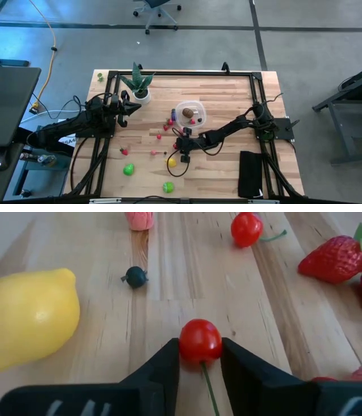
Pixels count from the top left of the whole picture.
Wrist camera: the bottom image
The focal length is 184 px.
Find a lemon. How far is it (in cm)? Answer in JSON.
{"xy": [34, 317], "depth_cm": 8.7}
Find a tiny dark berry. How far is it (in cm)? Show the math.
Pixel: (134, 276)
Endpoints: (127, 270), (143, 284)
Apparent span = √((143 − 127)² + (284 − 270)²) = 21 px
Real span ≈ 1.5 cm
Depth = focal length × real span / apparent span = 184 × 1.5 / 21 = 13.1 cm
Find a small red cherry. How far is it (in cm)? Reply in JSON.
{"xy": [200, 339], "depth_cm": 9.8}
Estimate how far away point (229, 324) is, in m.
0.123
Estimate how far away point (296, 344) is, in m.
0.117
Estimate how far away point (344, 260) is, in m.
0.121
